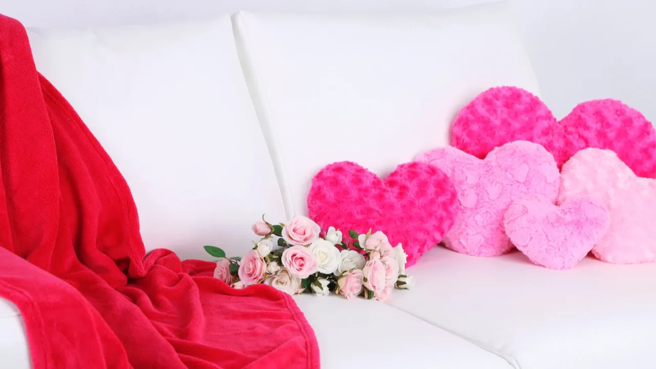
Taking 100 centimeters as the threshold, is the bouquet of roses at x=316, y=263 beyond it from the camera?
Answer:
Yes.
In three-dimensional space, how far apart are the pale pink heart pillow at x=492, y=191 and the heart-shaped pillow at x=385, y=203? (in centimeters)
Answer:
~26.6 centimeters.
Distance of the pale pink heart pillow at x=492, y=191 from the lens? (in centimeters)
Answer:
~237.7 centimeters.
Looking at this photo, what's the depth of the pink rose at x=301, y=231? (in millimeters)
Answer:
~2091 millimeters.
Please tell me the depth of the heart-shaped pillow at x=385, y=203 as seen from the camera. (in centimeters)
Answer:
~227.7 centimeters.
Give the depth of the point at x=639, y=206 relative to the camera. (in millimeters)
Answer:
~2321 millimeters.
